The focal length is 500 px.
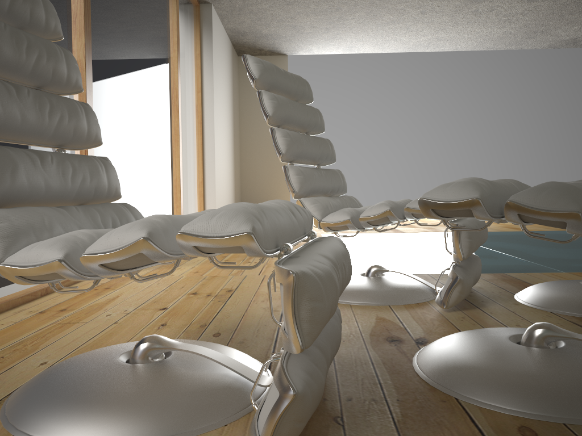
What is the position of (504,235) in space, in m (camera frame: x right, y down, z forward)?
(1.89, 0.29, 4.45)

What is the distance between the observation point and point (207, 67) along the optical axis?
5.41 metres

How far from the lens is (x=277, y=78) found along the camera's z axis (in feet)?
6.92

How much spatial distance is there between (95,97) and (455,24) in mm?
4957

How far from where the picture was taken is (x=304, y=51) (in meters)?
7.32

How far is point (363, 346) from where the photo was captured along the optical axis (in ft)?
4.40

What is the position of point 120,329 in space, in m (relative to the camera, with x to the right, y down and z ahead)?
(-0.52, 0.39, 1.55)

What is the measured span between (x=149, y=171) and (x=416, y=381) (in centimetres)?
291

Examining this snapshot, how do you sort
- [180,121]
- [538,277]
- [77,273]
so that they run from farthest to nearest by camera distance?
[180,121], [538,277], [77,273]

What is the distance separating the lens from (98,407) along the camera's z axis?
885mm

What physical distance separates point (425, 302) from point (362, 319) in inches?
14.1

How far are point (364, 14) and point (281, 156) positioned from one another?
4426mm

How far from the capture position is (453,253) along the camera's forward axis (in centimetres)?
170

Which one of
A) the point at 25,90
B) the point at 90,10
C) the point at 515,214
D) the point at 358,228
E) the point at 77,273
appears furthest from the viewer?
the point at 90,10

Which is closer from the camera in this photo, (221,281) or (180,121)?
(221,281)

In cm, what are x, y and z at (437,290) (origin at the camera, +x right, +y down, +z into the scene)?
(52, 31, 179)

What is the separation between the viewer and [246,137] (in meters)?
7.52

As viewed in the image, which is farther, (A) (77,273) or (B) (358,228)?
(B) (358,228)

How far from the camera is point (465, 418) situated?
907 millimetres

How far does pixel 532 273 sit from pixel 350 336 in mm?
1428

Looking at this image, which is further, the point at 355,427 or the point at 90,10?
the point at 90,10

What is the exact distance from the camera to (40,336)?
1.48 meters

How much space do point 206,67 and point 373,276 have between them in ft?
13.1
